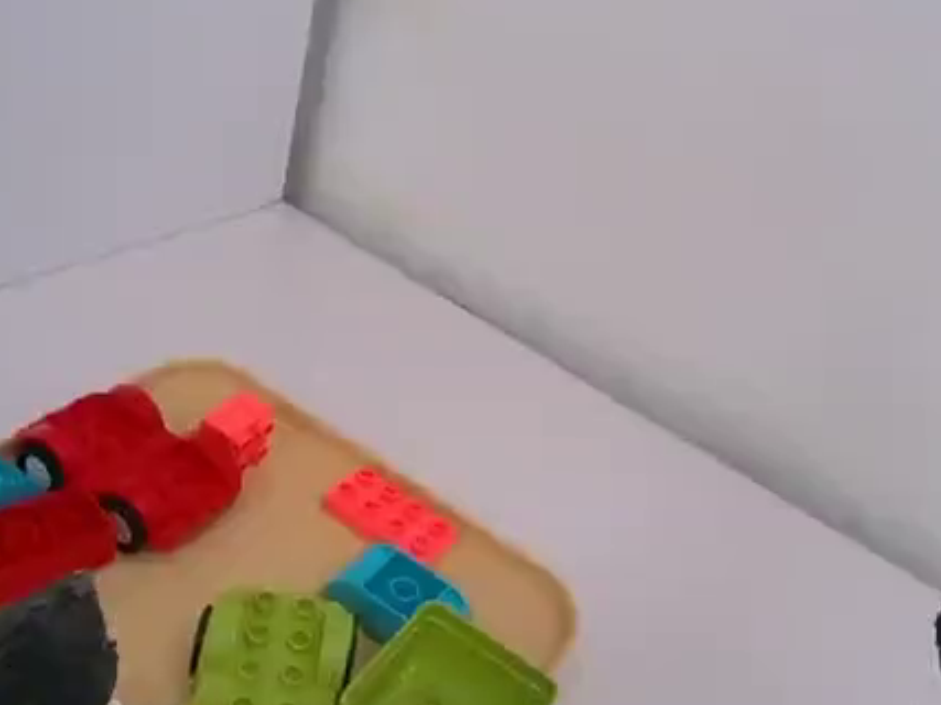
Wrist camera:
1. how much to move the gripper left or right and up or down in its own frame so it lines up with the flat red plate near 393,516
left 67 mm, then down 216 mm
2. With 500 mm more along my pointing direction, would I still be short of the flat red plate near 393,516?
no
